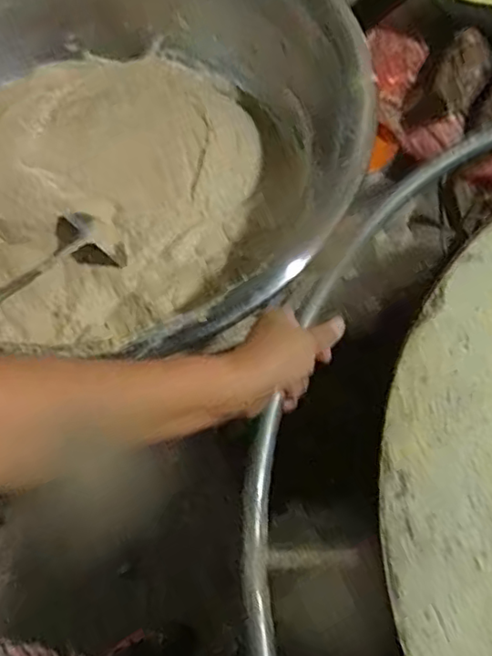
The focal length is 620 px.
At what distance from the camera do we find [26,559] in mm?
1282

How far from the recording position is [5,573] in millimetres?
1270

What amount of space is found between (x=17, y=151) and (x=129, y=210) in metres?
0.181

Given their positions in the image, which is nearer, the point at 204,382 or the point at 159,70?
the point at 204,382

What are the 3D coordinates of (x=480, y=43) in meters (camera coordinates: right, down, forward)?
(0.280, -0.339, 0.724)

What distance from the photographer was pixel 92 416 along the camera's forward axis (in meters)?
0.390

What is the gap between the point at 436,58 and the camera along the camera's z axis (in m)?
0.769

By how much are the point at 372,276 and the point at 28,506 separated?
36.66 inches

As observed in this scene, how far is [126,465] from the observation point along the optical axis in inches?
52.72

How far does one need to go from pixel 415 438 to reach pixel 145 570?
94.2 centimetres

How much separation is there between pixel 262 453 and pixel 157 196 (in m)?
0.403

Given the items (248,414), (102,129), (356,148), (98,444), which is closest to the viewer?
(98,444)

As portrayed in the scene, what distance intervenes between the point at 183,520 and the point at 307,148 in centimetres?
81.4

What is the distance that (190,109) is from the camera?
809 millimetres

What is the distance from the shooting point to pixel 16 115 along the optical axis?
84.4cm

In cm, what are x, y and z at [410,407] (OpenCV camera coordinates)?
(12.5, 6.0, 46.6)

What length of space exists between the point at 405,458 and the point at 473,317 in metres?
0.126

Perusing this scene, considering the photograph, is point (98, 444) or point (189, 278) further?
point (189, 278)

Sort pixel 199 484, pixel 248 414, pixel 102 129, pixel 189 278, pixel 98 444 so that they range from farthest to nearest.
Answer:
pixel 199 484
pixel 102 129
pixel 189 278
pixel 248 414
pixel 98 444

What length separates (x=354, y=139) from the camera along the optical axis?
61.4cm

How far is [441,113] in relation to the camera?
2.437 feet

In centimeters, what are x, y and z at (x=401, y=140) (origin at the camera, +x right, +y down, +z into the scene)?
(19.5, -23.4, 76.8)
